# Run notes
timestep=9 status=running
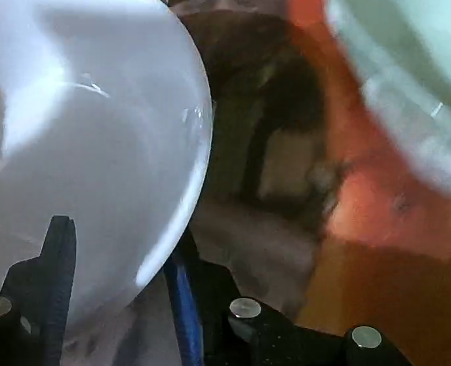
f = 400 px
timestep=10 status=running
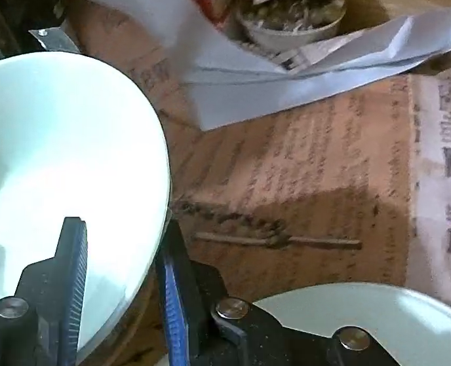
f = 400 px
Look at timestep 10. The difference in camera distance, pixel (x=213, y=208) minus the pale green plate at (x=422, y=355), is 9.7 centimetres.
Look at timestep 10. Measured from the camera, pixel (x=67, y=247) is 9.6 centimetres away.
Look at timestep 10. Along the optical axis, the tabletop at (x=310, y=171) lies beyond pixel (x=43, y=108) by 12.0 centimetres.
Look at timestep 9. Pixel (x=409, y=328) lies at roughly 12.3 centimetres from the camera.
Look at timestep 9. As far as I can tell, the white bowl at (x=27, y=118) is 15.8 centimetres from the camera.
